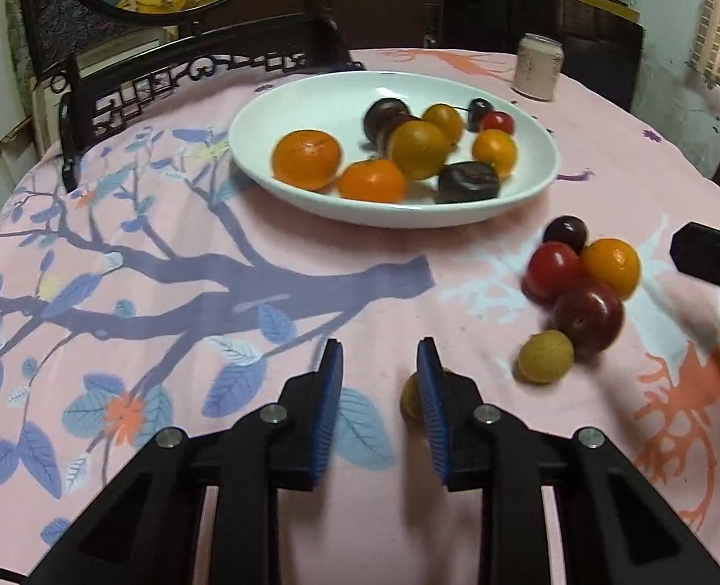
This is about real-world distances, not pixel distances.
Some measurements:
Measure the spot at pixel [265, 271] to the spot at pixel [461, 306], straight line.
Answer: Somewhere around 4.1 inches.
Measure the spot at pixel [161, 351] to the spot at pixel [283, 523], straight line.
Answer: Somewhere around 3.9 inches.
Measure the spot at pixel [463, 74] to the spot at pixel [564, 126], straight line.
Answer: Somewhere around 7.3 inches.
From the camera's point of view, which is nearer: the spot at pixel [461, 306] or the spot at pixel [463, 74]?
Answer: The spot at pixel [461, 306] is nearer the lens.
